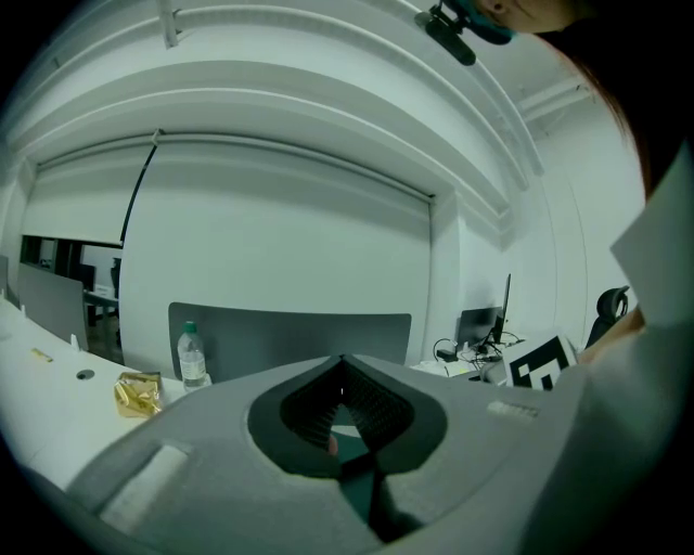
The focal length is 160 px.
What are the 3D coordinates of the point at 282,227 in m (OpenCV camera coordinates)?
(-0.284, -0.221, 0.704)

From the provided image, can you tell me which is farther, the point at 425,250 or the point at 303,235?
the point at 425,250

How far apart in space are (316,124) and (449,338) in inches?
53.80

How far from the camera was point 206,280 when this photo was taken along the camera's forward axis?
572mm

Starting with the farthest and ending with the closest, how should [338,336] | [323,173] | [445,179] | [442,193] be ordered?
[442,193] > [445,179] > [323,173] > [338,336]

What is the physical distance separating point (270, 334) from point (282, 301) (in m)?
0.282

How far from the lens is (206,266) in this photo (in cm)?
57.3

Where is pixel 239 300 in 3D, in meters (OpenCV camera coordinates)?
(-0.451, 0.109, 0.624)

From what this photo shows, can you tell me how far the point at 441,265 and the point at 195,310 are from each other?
123.4 cm

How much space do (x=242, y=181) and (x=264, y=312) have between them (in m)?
0.639

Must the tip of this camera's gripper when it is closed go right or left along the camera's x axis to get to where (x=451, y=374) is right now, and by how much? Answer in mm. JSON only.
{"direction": "right", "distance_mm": 433}

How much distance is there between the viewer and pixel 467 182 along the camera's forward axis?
3.402ft

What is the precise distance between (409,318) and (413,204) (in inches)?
31.68

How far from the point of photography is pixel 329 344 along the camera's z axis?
1.615ft

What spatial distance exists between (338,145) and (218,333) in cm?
96.8

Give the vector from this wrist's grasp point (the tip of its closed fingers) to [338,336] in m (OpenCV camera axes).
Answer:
(-0.027, 0.144, 0.396)

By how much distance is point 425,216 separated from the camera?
1065 mm

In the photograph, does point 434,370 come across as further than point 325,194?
No

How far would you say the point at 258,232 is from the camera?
0.663m

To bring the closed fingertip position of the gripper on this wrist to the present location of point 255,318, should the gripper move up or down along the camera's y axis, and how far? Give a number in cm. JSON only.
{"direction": "down", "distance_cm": 6.5}

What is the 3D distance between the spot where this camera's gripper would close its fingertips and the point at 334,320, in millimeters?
402

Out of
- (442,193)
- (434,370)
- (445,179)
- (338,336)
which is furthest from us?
(442,193)

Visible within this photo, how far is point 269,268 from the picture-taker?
67.8 centimetres

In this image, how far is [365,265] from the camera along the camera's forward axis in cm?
86.1

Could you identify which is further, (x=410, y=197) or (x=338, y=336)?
(x=410, y=197)

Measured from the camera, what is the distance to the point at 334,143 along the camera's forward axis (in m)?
0.714

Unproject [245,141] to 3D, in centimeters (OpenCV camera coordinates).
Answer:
(-49.6, -67.2, 60.6)
